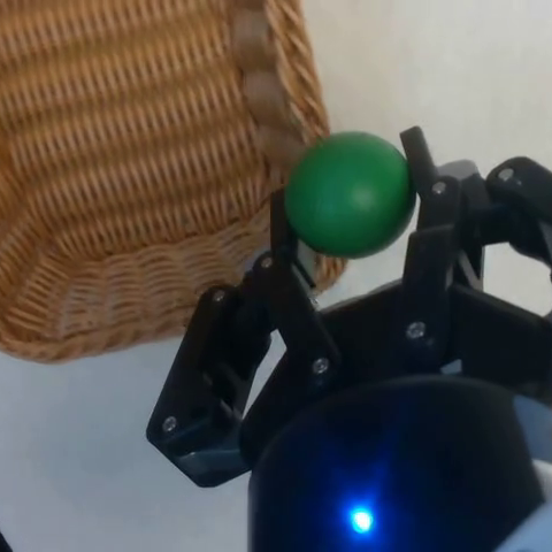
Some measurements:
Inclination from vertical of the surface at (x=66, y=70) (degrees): 85
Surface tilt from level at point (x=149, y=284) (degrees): 69
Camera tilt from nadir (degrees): 30
